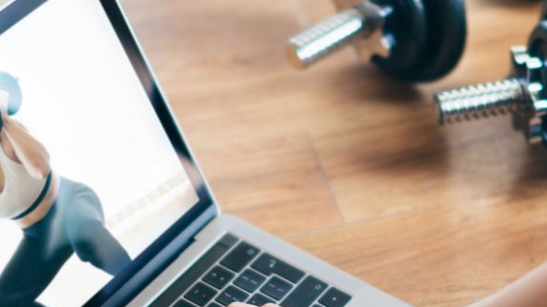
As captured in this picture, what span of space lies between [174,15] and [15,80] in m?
0.46

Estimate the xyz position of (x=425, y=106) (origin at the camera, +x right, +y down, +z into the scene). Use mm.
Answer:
(168, -52, 1104)

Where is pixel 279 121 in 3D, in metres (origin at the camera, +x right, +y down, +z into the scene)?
(0.01, -0.03, 1.08)

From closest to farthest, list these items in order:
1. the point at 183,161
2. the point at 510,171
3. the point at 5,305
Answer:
the point at 5,305
the point at 183,161
the point at 510,171

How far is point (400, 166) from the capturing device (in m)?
1.04

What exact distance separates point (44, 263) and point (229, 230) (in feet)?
0.62

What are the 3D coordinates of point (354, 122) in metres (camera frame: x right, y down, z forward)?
(0.09, -0.03, 1.09)

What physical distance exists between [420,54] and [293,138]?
6.4 inches

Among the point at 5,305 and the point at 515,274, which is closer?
the point at 5,305

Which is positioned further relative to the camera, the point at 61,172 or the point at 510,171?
the point at 510,171

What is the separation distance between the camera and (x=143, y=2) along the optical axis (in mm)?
1217

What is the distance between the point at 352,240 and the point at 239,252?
134 millimetres

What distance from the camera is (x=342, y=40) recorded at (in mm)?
1068

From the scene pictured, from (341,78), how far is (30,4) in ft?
1.48

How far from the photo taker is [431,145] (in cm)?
106

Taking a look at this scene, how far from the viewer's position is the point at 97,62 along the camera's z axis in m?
0.81

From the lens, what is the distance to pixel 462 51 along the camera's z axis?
1053mm

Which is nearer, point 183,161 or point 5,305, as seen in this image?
point 5,305

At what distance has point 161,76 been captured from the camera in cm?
113

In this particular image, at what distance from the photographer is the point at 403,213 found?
0.99 m

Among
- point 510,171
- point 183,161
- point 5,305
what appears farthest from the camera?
point 510,171

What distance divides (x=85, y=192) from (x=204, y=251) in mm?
127
